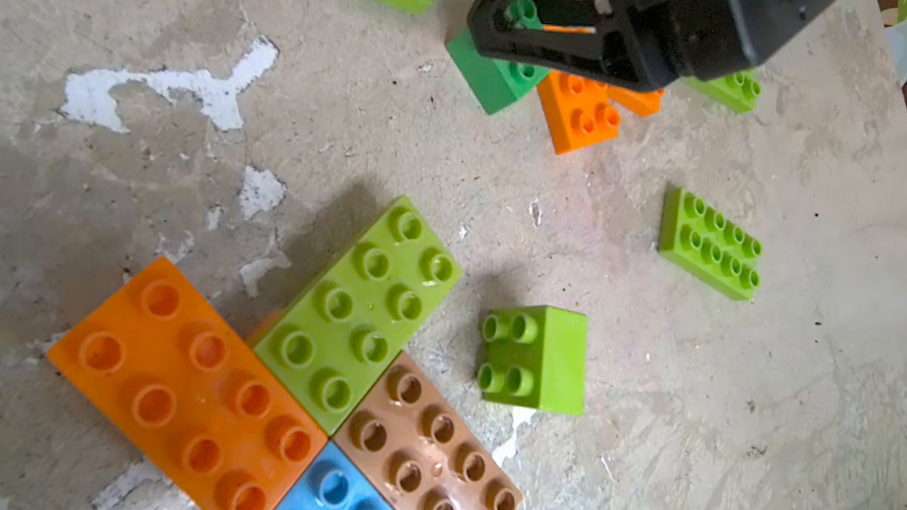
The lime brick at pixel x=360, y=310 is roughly 3 cm across.
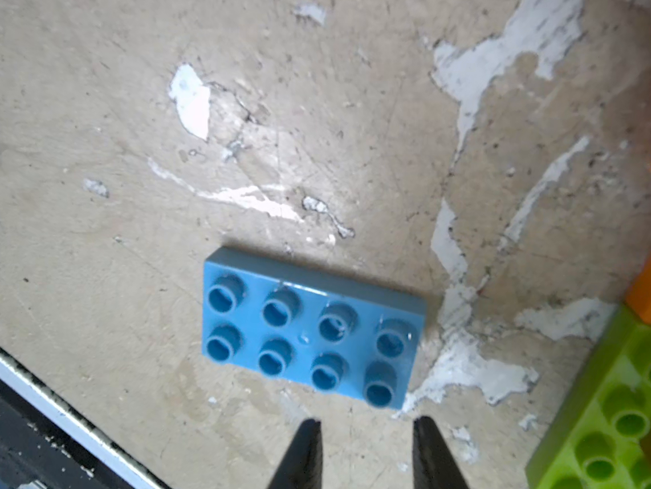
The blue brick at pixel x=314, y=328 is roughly 3 cm across.
